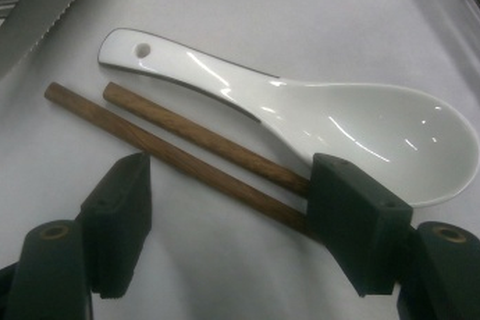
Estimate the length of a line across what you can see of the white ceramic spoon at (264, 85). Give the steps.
Real span ≈ 12.8 cm
Opposite edges: (128, 29), (475, 173)
Apparent span = √((475 - 128)² + (173 - 29)²) = 376 px
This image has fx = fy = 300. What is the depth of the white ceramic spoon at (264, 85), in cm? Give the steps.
Distance = focal length × real span / apparent span = 300 × 12.8 / 376 = 10.2 cm
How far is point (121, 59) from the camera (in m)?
0.114
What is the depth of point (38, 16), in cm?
10.7
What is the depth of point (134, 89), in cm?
11.9
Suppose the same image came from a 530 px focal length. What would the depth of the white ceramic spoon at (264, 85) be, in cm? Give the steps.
Distance = focal length × real span / apparent span = 530 × 12.8 / 376 = 18.0 cm
